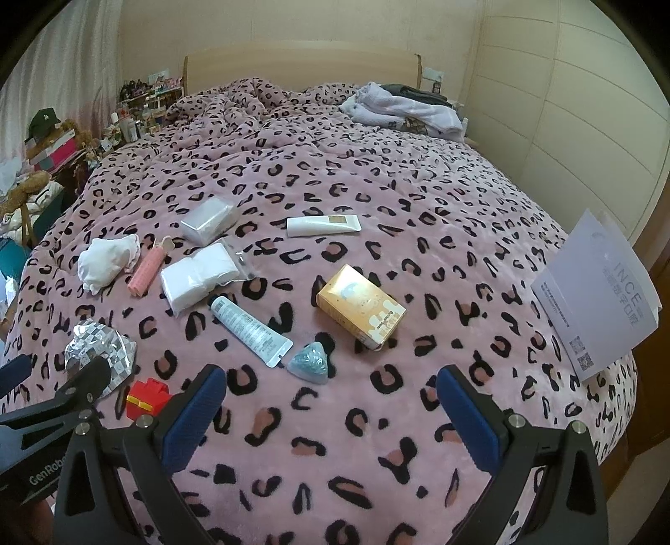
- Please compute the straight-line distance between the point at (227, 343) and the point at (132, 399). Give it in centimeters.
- Around 12.6 cm.
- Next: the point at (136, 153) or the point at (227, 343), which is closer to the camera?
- Looks like the point at (227, 343).
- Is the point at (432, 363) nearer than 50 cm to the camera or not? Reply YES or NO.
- YES
